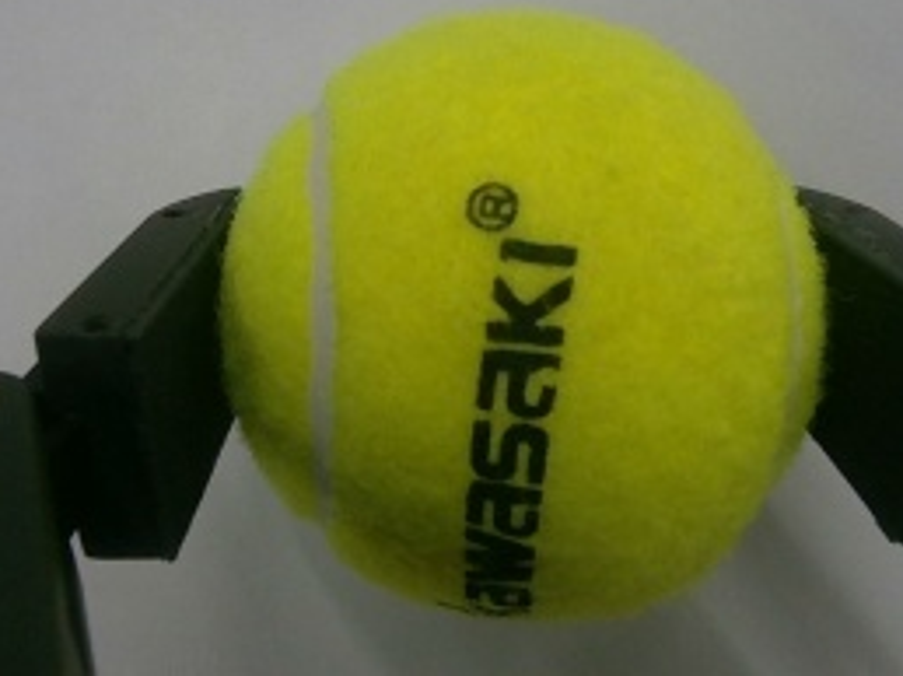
**From this photo, how wide is the tennis ball at [519, 295]?
[a] 6.2 centimeters
[b] 4.3 centimeters
[c] 3.0 centimeters**
[a] 6.2 centimeters

**Find the distance between the tennis ball at [519, 295] and the camera.
[a] 3.3 centimeters
[b] 6.7 centimeters
[c] 0.8 centimeters
[d] 1.6 centimeters**
[b] 6.7 centimeters

